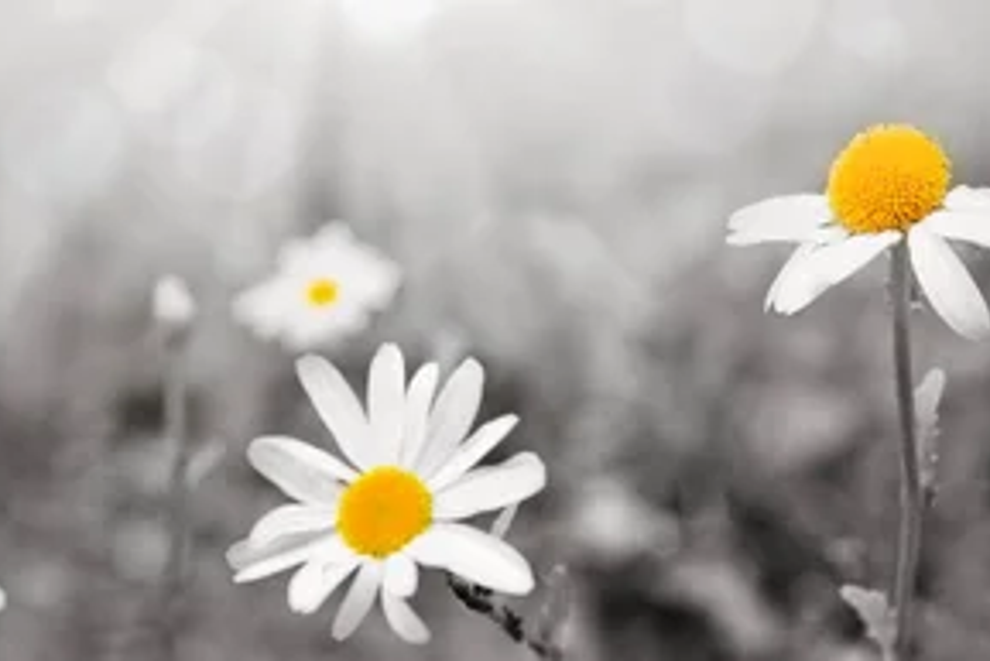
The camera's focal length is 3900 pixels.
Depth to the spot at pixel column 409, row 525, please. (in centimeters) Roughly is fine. 45 centimeters.
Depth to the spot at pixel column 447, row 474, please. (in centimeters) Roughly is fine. 45 centimeters.
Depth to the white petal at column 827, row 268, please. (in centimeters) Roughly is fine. 44 centimeters.
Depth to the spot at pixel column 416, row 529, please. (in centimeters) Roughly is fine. 45 centimeters.
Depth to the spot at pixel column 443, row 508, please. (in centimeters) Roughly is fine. 45 centimeters.
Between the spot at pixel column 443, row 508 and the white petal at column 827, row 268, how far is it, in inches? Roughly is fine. 2 inches.
